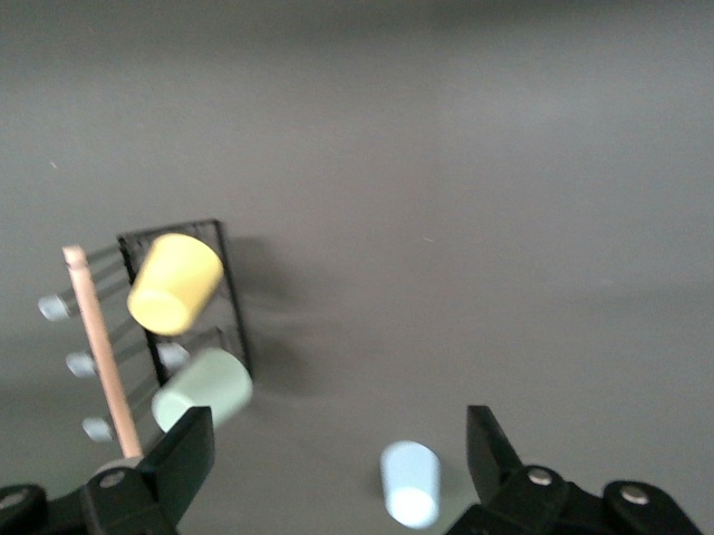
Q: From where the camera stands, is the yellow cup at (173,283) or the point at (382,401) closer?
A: Looks like the yellow cup at (173,283).
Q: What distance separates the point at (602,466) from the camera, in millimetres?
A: 612 millimetres or so.
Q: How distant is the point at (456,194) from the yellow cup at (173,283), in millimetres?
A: Straight line: 334 millimetres.
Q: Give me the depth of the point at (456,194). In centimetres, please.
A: Roughly 52.3 centimetres.
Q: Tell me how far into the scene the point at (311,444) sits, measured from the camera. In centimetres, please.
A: Approximately 62.8 centimetres.
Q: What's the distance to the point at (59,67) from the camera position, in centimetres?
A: That's 50.8 centimetres.
